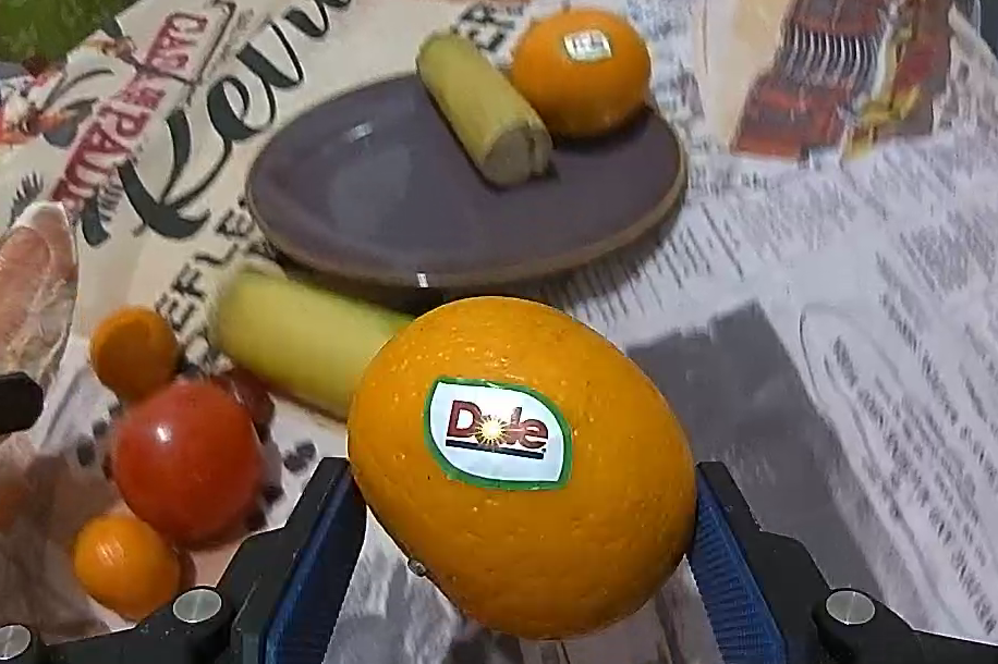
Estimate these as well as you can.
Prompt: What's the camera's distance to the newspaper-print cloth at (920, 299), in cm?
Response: Somewhere near 22.0 cm.

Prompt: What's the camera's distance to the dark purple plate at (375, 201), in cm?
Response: Somewhere near 29.0 cm.

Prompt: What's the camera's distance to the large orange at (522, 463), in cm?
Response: Somewhere near 8.3 cm.

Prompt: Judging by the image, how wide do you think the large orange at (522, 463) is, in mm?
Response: Somewhere near 53 mm.

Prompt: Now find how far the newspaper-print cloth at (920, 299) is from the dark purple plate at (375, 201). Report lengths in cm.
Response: Roughly 22.8 cm in a straight line.

